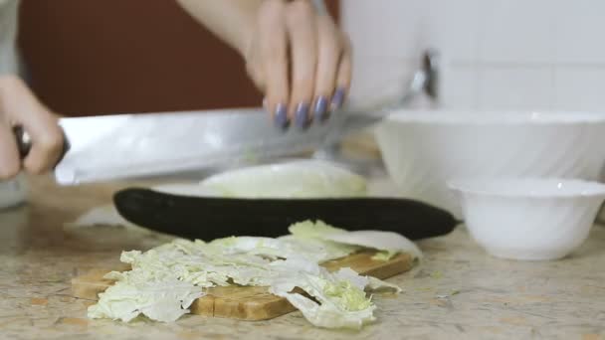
Operator: depth of the surface at (565, 36)
Use inches. No need to be exact.
Robot: 50
Operator: Estimate how far the dark green cucumber at (275, 215) lies from the knife at (182, 141) in the physical scene. Use inches. No need to be exact.
Robot: 4
Operator: What's the camera's distance to the knife in inches? No need to be exact.
Robot: 41
Operator: Which is closer: the dark green cucumber at (275, 215), the wooden cutting board?
Robot: wooden cutting board
Operator: What's the range from the camera to the surface at (427, 150) in inches? No need to be exact.
Robot: 45
Operator: From this vantage point, how far off is the surface at (13, 115) in inches? No need to be exact.
Robot: 39
Operator: Give me the range from the camera to the surface at (445, 24). Use inches. No need to be exact.
Robot: 60
